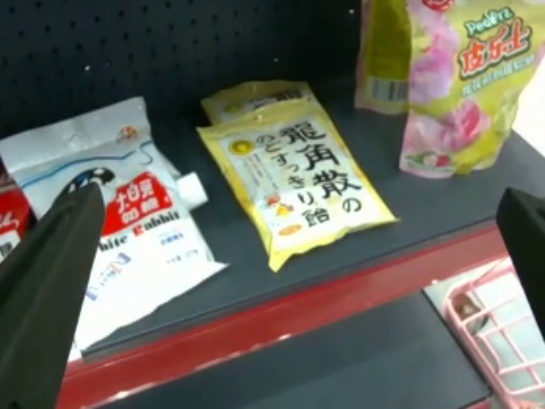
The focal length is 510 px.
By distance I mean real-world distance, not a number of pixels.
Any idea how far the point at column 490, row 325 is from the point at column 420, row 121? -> 22.7 inches
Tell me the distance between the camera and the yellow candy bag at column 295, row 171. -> 19.6 inches
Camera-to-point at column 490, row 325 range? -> 36.4 inches
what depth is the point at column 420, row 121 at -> 19.7 inches
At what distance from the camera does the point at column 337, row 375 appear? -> 30.7 inches
